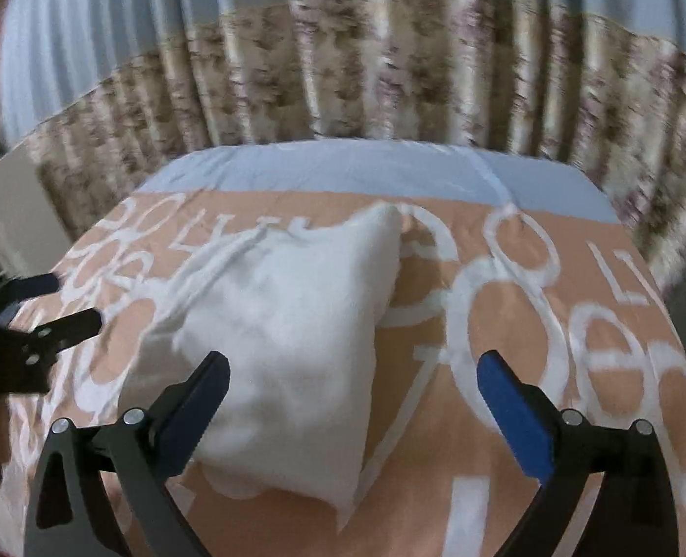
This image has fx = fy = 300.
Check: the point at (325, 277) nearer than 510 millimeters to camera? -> Yes
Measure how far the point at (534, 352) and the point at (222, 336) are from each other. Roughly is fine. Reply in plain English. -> About 268 millimeters apart.
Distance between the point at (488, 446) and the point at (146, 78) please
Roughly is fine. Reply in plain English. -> They're about 1301 millimeters apart.
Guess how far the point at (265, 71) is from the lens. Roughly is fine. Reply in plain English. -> It's roughly 721 millimeters from the lens.
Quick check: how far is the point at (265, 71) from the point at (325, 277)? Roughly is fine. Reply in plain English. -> I get 800 millimeters.
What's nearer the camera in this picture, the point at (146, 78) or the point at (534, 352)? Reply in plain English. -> The point at (534, 352) is nearer the lens.
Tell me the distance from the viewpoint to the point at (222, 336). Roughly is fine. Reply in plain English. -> About 222 millimeters from the camera.
